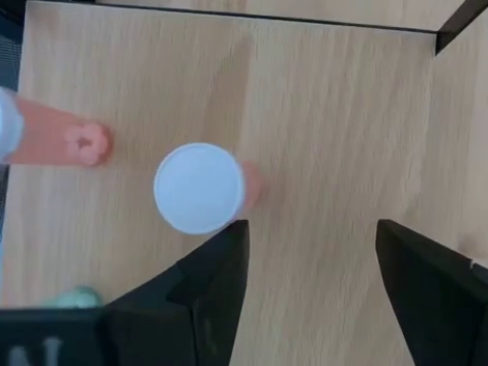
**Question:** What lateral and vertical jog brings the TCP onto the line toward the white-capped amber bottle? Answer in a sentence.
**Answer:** Pointing the fingers straight at the white-capped amber bottle calls for a shift of 3.6 cm left and 1.9 cm up.

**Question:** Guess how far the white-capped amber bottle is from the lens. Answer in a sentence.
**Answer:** The white-capped amber bottle lies at roughly 9.7 cm from the camera.

